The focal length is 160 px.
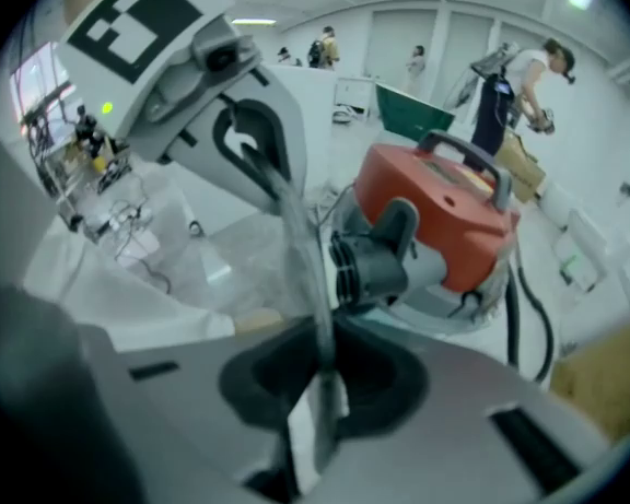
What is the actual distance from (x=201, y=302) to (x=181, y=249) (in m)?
0.292

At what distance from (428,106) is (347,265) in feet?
8.486

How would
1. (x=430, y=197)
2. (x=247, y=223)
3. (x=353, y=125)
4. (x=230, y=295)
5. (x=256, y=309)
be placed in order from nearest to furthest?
(x=430, y=197), (x=256, y=309), (x=230, y=295), (x=247, y=223), (x=353, y=125)

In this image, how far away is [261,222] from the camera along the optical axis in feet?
2.370

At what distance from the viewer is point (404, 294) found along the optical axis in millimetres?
131

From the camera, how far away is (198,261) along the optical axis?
59.3cm

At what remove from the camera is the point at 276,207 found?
4.87 inches

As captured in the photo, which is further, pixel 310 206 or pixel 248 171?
pixel 310 206

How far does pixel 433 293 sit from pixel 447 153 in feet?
8.692

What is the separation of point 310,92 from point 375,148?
2.105 feet

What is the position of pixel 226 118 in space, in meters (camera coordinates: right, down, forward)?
(-0.063, -0.090, 0.086)

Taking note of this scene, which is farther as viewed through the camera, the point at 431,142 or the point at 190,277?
the point at 190,277

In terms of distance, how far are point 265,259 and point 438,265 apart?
0.573 metres

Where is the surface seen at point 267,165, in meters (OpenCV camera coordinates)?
(-0.039, -0.069, 0.120)

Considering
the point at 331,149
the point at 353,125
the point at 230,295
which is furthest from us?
the point at 353,125

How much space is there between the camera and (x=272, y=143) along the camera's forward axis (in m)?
0.111

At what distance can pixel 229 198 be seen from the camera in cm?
63.1

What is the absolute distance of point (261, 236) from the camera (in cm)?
67.5

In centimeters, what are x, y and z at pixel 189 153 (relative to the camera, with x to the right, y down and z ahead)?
(-8.4, -6.2, 8.3)

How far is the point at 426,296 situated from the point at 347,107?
3043 mm

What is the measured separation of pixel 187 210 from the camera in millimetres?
687

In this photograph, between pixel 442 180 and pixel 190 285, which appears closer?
pixel 442 180

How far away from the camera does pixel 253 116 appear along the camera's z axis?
97 mm
